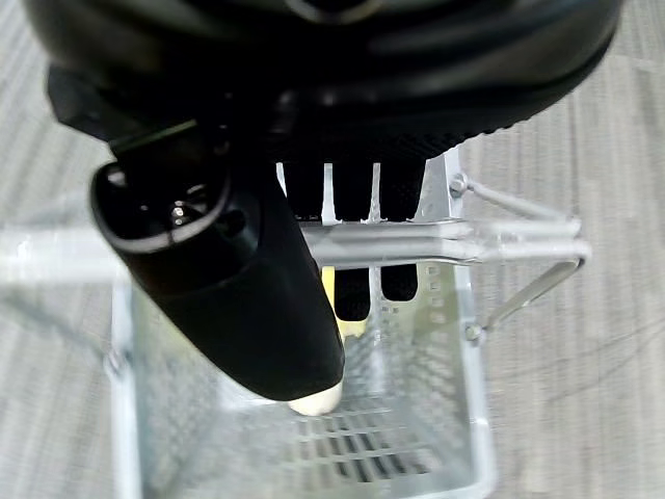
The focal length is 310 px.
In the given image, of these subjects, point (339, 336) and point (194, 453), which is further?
point (194, 453)

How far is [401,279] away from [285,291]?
71 millimetres

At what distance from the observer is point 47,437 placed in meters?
0.561

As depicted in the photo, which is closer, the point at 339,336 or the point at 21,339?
the point at 339,336

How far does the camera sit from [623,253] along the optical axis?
633 millimetres

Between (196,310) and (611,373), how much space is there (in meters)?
0.770

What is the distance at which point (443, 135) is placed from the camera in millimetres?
64

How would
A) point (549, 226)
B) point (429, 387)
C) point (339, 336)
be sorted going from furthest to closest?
point (429, 387) > point (549, 226) > point (339, 336)

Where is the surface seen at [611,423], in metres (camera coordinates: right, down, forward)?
(0.495, 0.293, 0.549)

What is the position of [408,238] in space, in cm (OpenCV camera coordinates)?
(2.6, -0.7, 10.6)

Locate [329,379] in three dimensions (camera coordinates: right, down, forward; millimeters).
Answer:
(0, 35, 90)

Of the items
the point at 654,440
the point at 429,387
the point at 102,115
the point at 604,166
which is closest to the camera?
the point at 102,115

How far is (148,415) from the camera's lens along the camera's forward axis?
0.222 metres

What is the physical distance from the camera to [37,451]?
1.817 ft

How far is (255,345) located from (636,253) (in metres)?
0.849

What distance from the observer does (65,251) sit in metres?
0.126

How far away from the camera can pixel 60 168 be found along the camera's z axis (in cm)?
72.4

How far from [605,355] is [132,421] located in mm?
744

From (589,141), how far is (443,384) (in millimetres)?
741

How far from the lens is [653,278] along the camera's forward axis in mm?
617

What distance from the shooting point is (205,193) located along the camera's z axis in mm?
54

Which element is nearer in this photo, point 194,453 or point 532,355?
point 194,453

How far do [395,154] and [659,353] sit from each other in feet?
2.656
